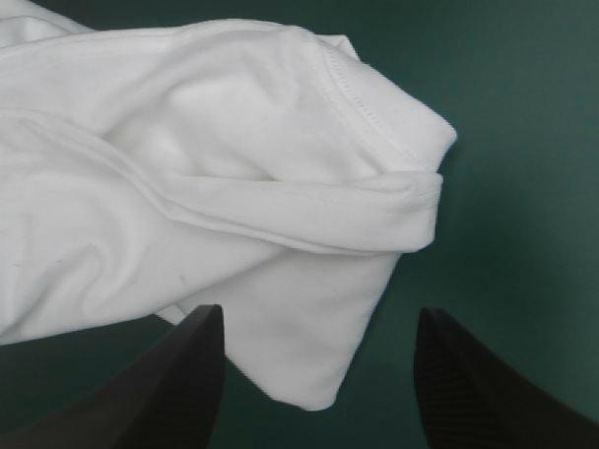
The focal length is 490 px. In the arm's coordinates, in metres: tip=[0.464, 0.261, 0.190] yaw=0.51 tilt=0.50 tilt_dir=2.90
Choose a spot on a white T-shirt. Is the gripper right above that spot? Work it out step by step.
White T-shirt: pixel (197, 197)
Where the gripper would land: (398, 282)
Error right in the picture ≈ -0.078 m
Error up in the picture ≈ 0.035 m
Picture right, in the arm's axes = (cos(yaw), sin(yaw)) = (cos(0.51), sin(0.51)) = (0.873, 0.488)
Picture up, in the arm's axes = (-sin(yaw), cos(yaw)) = (-0.488, 0.873)
Move = error right * picture right + error up * picture up = -0.078 * (0.873, 0.488) + 0.035 * (-0.488, 0.873) = (-0.085, -0.008) m
New position = tip + move = (0.464, 0.261) + (-0.085, -0.008) = (0.379, 0.253) m
Length of the move = sqrt((-0.085)^2 + (-0.008)^2) = 0.085 m
Lined up (within 0.02 m)? 0.085 >= 0.02, so no
